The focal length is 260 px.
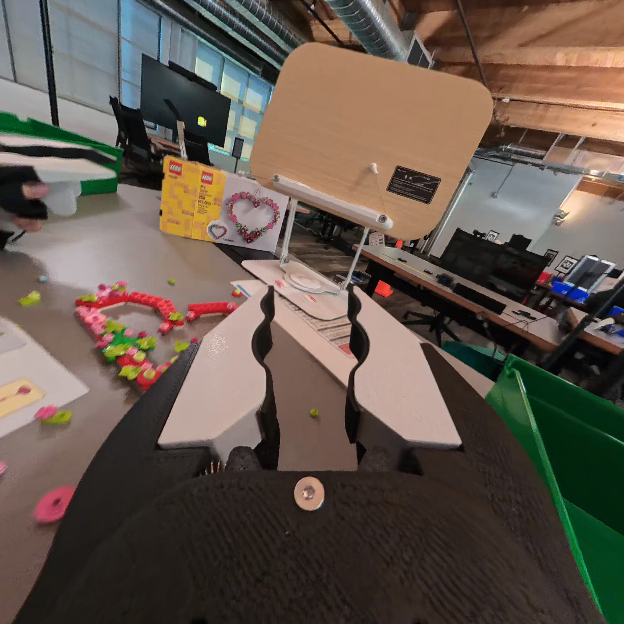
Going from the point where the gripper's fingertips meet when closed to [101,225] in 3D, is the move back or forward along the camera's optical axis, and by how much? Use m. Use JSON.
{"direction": "forward", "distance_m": 0.307}

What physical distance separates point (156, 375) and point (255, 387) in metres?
0.183

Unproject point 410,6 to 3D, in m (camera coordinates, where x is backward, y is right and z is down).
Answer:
(-3.728, 1.409, -4.348)

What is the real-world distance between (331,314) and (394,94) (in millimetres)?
352

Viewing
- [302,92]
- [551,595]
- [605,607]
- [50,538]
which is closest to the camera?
[551,595]

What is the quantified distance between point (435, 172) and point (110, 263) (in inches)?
19.13

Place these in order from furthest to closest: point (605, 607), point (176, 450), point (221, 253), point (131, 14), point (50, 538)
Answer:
point (131, 14) > point (221, 253) > point (605, 607) > point (50, 538) > point (176, 450)

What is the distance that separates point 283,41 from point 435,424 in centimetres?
667.1

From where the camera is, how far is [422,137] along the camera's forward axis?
0.394 meters

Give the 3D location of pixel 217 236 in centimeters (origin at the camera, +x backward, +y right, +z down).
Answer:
(-56.3, -20.4, -16.3)

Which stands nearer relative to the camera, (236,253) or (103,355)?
(103,355)

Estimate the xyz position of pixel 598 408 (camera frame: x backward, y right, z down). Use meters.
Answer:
(-0.235, 0.258, 0.087)

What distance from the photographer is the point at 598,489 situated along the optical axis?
0.240m

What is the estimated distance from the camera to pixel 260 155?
461mm

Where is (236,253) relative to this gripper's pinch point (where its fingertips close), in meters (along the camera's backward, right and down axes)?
(-0.404, -0.160, -0.110)

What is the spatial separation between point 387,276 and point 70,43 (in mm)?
7139

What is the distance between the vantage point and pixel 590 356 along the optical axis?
123.6cm

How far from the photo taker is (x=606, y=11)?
271.4cm

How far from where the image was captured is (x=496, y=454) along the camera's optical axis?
60 millimetres

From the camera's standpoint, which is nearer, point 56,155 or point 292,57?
point 56,155

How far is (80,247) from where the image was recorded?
37.3cm

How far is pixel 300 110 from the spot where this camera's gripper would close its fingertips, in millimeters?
433

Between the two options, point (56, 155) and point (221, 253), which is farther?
point (221, 253)

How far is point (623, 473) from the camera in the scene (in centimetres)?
23.0

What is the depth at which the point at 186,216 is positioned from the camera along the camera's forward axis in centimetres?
52.0

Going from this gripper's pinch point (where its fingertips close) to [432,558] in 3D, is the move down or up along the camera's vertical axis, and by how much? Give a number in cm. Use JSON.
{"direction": "down", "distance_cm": 5.3}

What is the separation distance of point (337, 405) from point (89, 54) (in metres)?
7.824
